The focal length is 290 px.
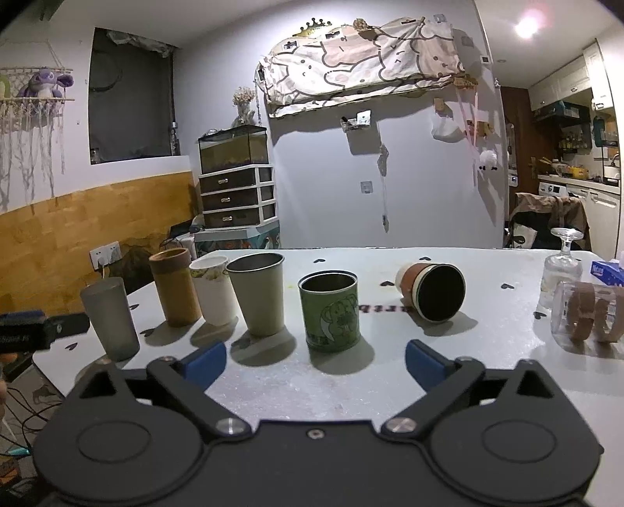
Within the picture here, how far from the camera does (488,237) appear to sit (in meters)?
1.165

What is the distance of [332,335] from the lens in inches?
13.32

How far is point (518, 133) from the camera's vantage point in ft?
8.024

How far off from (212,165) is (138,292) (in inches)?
33.86

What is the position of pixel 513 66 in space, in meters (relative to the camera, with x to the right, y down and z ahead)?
(1.781, -1.876, 1.689)

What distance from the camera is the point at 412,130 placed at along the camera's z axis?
112.4cm

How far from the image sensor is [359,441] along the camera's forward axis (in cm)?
5.2

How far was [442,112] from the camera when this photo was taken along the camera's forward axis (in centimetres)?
104.3

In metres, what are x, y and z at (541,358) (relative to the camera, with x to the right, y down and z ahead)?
(0.262, 0.103, 0.256)

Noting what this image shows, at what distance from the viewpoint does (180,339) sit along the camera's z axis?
1.314 ft

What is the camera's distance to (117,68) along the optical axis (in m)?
0.970

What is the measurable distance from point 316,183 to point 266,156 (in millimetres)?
286

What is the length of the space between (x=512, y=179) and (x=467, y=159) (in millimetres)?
2291

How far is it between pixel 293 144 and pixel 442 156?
702mm

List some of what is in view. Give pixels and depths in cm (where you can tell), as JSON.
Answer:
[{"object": "upturned wine glass", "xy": [561, 266]}, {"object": "white table", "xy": [389, 373], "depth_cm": 29.4}, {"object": "green tin", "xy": [329, 312], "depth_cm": 32.9}, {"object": "tissue box", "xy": [609, 272]}, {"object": "paper cup", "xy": [431, 291], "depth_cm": 37.4}]

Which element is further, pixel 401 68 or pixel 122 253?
pixel 122 253

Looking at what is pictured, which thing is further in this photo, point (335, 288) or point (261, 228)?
point (261, 228)
